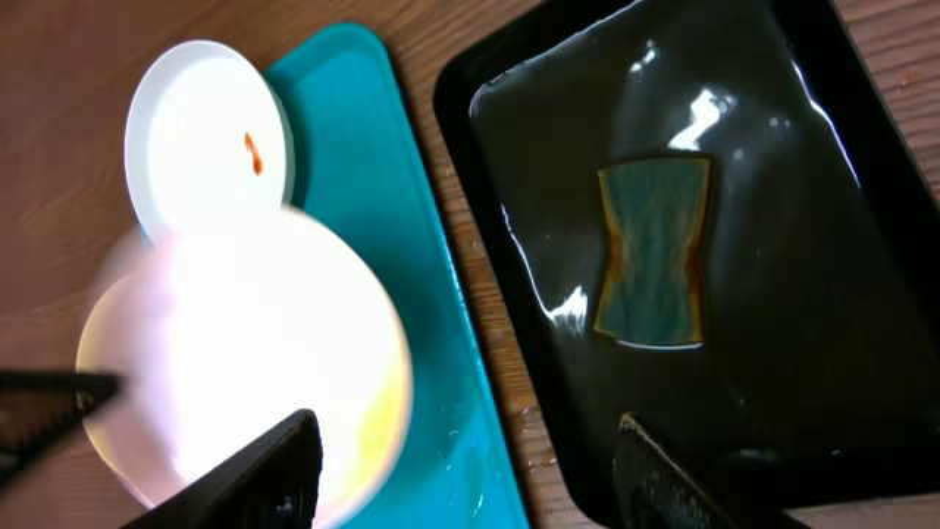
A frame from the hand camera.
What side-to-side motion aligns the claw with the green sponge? right 9.4 cm
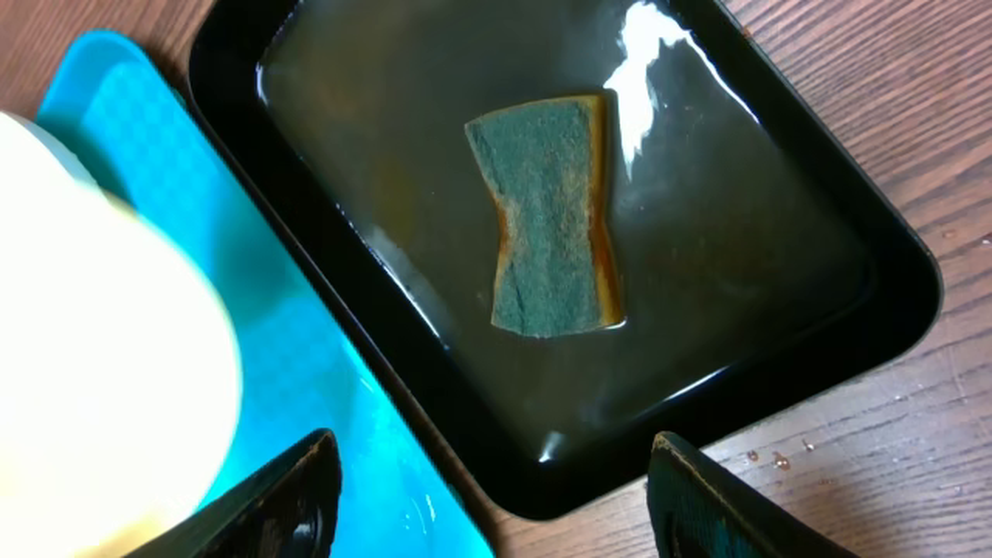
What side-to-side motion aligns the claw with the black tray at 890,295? right 13.8 cm
